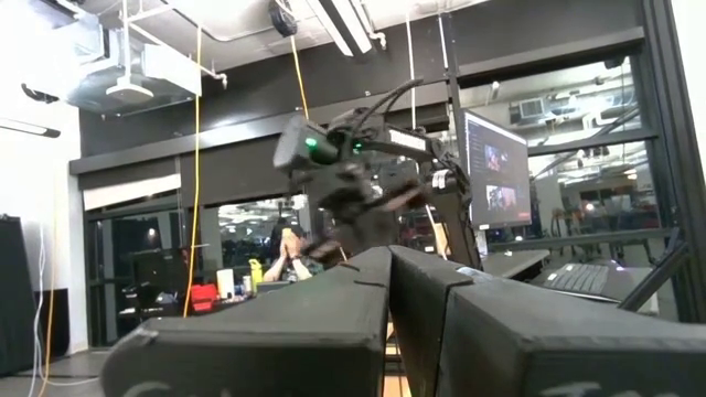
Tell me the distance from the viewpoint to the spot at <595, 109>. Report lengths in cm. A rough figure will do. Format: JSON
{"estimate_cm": 255}

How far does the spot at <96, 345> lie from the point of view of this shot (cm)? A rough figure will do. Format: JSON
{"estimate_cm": 292}

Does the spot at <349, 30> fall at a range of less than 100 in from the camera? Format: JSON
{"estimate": true}

